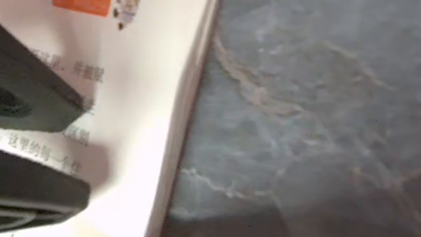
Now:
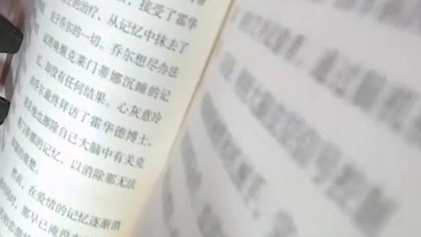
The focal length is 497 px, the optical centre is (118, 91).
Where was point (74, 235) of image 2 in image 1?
out of view
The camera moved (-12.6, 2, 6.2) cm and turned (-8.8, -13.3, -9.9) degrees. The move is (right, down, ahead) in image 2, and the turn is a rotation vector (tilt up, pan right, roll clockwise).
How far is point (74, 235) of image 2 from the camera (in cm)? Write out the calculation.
Same point in image 1: out of view, so can't triangulate
Estimated depth ~ 19.0 cm
